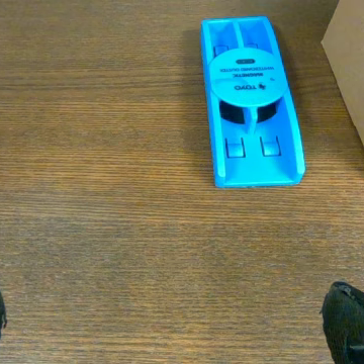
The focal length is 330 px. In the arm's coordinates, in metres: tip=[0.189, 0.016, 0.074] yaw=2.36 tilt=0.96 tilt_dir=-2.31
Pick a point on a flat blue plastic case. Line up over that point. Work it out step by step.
Flat blue plastic case: at (250, 99)
Spot straight below the gripper: (173, 326)
Error right in the image ~ 0.049 m
Error up in the image ~ 0.129 m
Image right, in the arm's axes = (cos(yaw), sin(yaw)) = (cos(2.36), sin(2.36)) = (-0.710, 0.704)
Image up, in the arm's axes = (-sin(yaw), cos(yaw)) = (-0.704, -0.710)
Move = error right * image right + error up * image up = 0.049 * (-0.710, 0.704) + 0.129 * (-0.704, -0.710) = (-0.126, -0.057) m
Goal = tip + move = (0.189, 0.016) + (-0.126, -0.057) = (0.063, -0.041) m
Length of the move = sqrt((-0.126)**2 + (-0.057)**2) = 0.138 m
Already lined up (within 0.02 m)? 0.138 >= 0.02, so no
